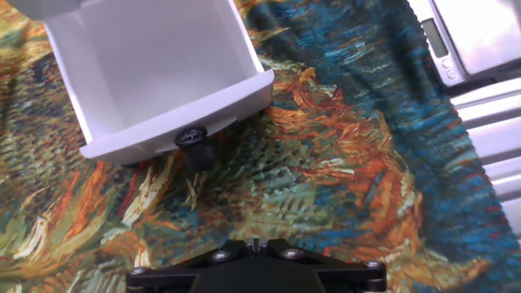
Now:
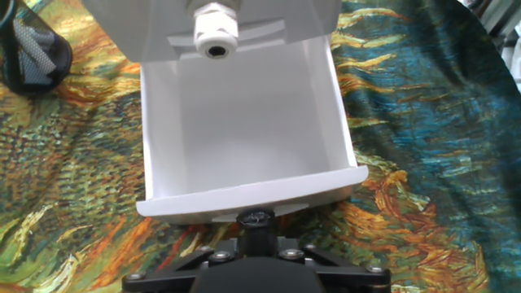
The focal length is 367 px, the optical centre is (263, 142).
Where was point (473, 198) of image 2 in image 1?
[371, 76]
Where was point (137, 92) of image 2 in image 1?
[51, 53]
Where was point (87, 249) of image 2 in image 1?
[52, 207]
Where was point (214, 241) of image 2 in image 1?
[166, 170]
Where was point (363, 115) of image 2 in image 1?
[269, 27]
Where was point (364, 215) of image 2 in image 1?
[287, 113]
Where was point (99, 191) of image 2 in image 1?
[46, 155]
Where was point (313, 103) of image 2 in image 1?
[221, 26]
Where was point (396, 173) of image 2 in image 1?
[306, 71]
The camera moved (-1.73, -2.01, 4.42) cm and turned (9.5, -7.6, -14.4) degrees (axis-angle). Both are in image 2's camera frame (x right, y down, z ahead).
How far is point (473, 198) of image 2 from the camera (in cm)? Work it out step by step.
Same point in image 1: (371, 76)
Lens distortion: small
Corrected for the turn = (371, 76) rotated by (-9.5, 7.6, 14.4) degrees = (431, 171)
Parallax in x = 431 - 473 = -42 px
Pixels from centre = 431 - 263 = 168 px
Depth = (focal length * move right - pixels from centre * move ahead) / parallax = (367 * (-1.73) - 168 * 4.42) / (-42) = (-634.91 - 742.56) / (-42) = -1377.47 / (-42) = 32.8 cm
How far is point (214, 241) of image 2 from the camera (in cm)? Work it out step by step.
Same point in image 1: (166, 170)
Lens distortion: small
Corrected for the turn = (166, 170) rotated by (-9.5, 7.6, 14.4) degrees = (203, 211)
Parallax in y = 211 - 241 = -30 px
Pixels from centre = 211 - 142 = 69 px
Depth = (focal length * move down - pixels from centre * move ahead) / parallax = (367 * (-2.01) - 69 * 4.42) / (-30) = (-737.67 - 304.98) / (-30) = -1042.65 / (-30) = 34.8 cm
